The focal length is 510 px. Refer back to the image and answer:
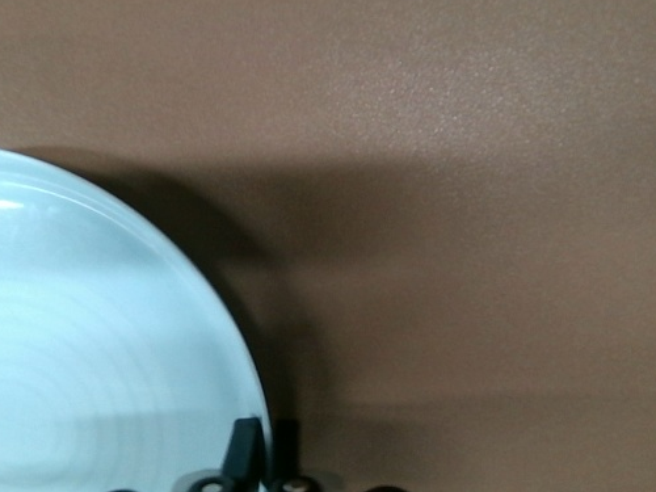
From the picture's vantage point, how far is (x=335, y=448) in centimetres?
15.8

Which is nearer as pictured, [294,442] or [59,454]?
[294,442]

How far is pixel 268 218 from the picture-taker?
0.147 meters

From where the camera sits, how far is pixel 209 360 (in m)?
0.153

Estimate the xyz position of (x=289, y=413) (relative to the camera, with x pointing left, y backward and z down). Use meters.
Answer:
(0.012, -0.157, 0.053)

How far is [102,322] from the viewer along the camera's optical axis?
0.153 m

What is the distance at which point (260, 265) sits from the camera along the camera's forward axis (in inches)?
5.90

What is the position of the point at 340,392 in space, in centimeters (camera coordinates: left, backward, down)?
(-0.4, -15.5, 4.5)

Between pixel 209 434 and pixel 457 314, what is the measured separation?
0.086 metres

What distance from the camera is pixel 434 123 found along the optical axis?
0.459 ft

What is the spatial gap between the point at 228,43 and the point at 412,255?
7.8cm

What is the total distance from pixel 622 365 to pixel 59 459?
0.178 meters

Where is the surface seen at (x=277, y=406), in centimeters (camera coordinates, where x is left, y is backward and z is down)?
(1.6, -15.7, 5.0)

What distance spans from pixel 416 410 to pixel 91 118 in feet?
0.425

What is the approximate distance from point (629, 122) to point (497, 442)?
0.097 meters

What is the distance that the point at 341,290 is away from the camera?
15.0 cm

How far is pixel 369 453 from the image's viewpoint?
0.517 ft

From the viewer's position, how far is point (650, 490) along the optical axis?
0.153 meters

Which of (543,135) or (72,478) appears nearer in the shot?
(543,135)

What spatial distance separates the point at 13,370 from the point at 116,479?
0.049 meters
